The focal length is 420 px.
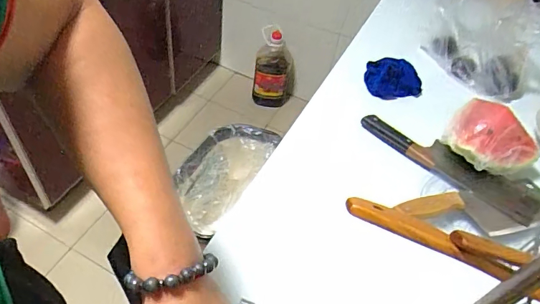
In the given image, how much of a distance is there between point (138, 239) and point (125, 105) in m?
0.099

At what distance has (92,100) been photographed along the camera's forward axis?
0.940 ft

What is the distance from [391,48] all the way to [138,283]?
0.755 m

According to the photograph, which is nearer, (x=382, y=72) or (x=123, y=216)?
(x=123, y=216)

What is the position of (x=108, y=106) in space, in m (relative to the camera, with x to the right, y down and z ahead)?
(-0.117, -0.033, 0.292)

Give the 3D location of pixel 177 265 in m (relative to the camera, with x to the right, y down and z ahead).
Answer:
(-0.063, 0.077, 0.271)

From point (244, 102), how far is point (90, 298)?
104.7 cm

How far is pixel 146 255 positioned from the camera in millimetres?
269

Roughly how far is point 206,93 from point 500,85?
1338 mm

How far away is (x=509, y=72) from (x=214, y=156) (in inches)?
22.66

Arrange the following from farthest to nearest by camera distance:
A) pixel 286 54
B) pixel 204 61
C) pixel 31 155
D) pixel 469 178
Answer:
pixel 204 61, pixel 286 54, pixel 31 155, pixel 469 178

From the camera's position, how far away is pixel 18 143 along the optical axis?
1.179 metres

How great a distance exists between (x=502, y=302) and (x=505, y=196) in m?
0.396

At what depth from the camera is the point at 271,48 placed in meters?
1.796

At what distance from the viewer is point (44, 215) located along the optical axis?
1.461 m

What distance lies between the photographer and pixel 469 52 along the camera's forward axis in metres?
0.846

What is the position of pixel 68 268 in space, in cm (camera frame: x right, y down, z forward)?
(-69.9, 40.3, 135.8)

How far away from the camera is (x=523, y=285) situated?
293 mm

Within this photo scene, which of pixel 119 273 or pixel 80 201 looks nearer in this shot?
pixel 119 273

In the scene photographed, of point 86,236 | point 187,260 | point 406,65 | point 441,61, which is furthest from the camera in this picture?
point 86,236

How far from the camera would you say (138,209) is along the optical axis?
27.8 cm

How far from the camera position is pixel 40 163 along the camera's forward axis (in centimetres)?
122.4

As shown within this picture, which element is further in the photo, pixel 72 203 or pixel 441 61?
pixel 72 203
